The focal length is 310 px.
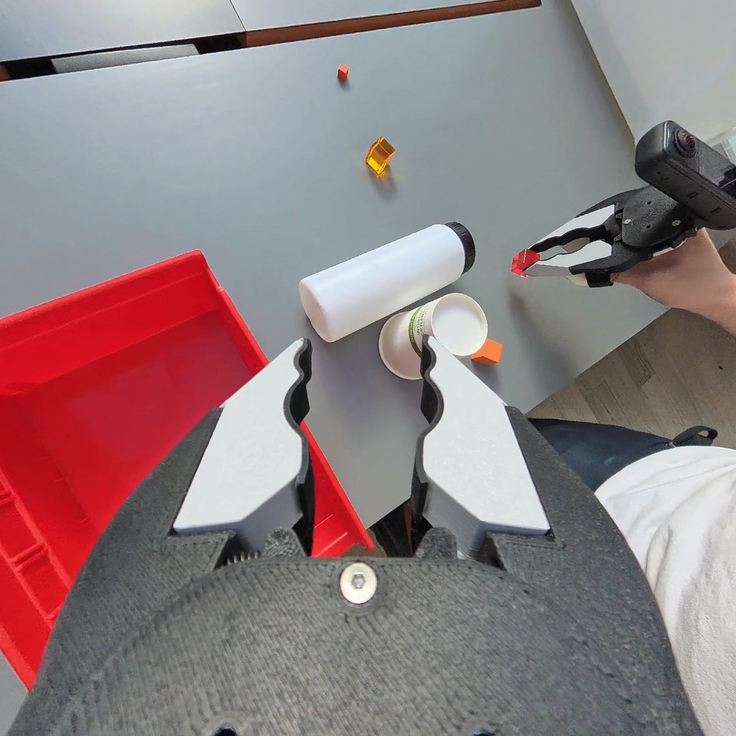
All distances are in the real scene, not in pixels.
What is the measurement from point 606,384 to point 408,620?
6.155 feet

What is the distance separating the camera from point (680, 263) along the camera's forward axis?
1.045 ft

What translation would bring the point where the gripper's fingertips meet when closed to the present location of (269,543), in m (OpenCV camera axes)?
(-0.018, 0.048, -0.094)

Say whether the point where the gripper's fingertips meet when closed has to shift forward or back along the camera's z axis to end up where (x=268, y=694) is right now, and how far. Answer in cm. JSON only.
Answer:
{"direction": "back", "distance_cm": 11.3}

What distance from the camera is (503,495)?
0.222 ft

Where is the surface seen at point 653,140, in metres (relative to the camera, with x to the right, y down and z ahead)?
(0.236, -0.188, 0.255)

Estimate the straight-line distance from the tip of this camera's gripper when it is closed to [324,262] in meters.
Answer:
0.258

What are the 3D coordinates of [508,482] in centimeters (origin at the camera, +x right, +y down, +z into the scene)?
(3.2, 2.6, 7.0)

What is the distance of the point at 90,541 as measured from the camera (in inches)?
10.54

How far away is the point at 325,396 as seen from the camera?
0.359 meters

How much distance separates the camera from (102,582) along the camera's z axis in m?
0.054

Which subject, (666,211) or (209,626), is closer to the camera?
(209,626)

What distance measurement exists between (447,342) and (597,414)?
5.195 ft

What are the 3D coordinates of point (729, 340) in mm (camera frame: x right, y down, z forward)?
(2154, -166, 1839)

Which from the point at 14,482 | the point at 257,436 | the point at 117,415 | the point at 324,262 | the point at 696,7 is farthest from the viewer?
the point at 696,7

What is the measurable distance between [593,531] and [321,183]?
433 millimetres

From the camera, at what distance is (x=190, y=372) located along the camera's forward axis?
0.319 metres

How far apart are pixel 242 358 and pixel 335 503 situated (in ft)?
0.584

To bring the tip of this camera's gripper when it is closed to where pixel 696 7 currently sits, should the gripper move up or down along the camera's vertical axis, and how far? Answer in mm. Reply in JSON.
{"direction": "up", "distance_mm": 499}

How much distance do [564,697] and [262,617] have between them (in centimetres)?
4.2

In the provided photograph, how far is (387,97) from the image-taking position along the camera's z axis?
0.430m

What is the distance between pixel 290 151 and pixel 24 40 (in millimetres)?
267

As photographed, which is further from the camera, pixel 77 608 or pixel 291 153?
pixel 291 153

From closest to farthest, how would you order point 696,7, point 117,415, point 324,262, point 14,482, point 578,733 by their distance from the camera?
1. point 578,733
2. point 14,482
3. point 117,415
4. point 324,262
5. point 696,7

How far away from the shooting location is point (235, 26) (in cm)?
37.7

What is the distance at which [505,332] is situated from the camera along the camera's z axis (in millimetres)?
444

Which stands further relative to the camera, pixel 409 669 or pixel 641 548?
pixel 641 548
